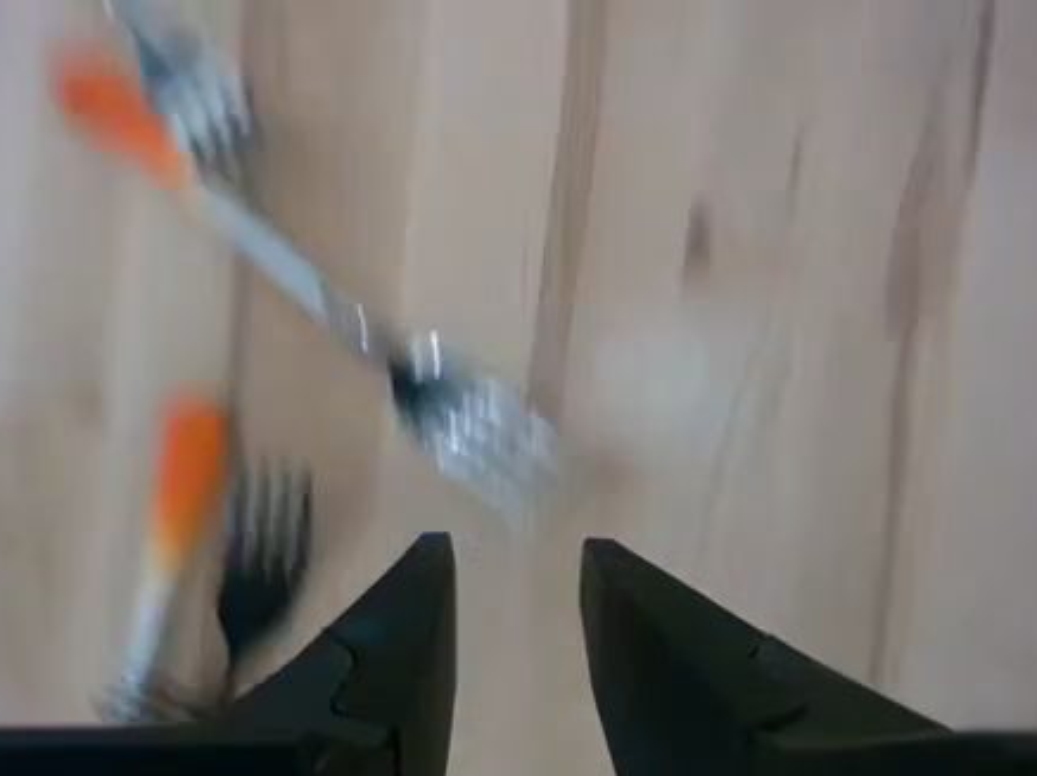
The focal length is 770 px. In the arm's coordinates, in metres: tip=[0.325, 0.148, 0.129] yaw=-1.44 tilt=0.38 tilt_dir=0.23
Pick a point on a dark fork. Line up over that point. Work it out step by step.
Dark fork: pixel (266, 556)
Going straight down, the gripper lands at: (501, 509)
Error right in the picture ≈ -0.074 m
Error up in the picture ≈ -0.015 m
Picture right, in the arm's axes = (cos(yaw), sin(yaw)) = (cos(-1.44), sin(-1.44)) = (0.130, -0.991)
Picture up, in the arm's axes = (-sin(yaw), cos(yaw)) = (0.991, 0.130)
Move = error right · picture right + error up · picture up = -0.074 · (0.130, -0.991) + (-0.015) · (0.991, 0.130) = (-0.024, 0.071) m
Target = tip + move = (0.325, 0.148) + (-0.024, 0.071) = (0.301, 0.219) m
Distance to move = √((-0.024)² + 0.071²) = 0.075 m
Lined up before the move (within 0.02 m)? 0.075 ≥ 0.02, so no
